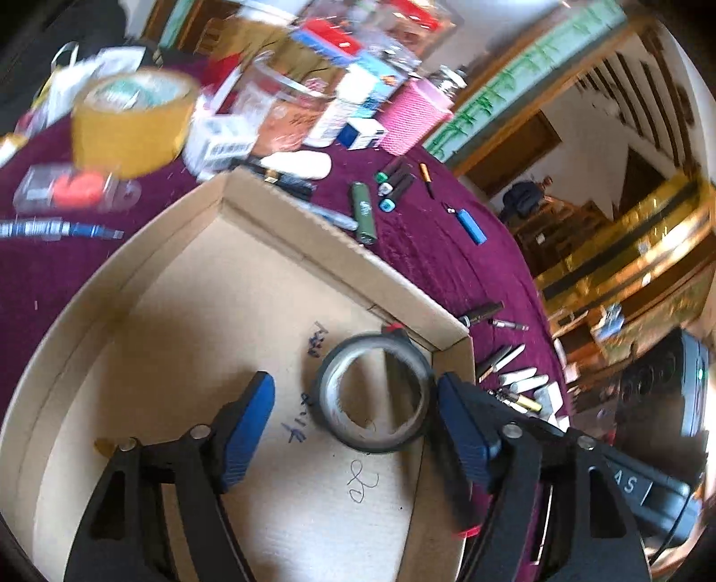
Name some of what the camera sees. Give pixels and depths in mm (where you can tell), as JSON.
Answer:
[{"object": "green-patterned framed panel", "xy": [514, 85]}, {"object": "black tape roll", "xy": [373, 394], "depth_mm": 159}, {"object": "glossy golden-wood counter", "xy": [626, 250]}, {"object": "cardboard box", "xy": [313, 233], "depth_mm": 160}]

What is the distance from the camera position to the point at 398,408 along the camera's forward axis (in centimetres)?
16.2

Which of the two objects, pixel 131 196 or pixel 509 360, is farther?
pixel 509 360

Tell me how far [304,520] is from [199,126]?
25.3 cm

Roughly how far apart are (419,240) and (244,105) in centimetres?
24.1

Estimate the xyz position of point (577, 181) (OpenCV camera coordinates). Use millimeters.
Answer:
(4326, -2360, 3687)

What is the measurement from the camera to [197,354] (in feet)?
0.38

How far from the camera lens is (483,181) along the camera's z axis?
438.9 cm

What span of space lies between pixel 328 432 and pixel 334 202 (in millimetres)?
201

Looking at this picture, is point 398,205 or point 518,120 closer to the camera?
point 398,205

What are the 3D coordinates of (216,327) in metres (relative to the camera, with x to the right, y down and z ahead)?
(-0.071, 0.013, 0.127)

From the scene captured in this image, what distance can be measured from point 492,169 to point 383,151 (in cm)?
499.4

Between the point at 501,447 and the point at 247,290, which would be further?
the point at 247,290

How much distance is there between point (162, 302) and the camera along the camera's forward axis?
0.11 meters

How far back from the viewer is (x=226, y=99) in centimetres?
19.5

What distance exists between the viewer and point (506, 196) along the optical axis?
282.3 centimetres

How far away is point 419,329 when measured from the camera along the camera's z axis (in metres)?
0.19

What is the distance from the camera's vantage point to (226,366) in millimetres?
121
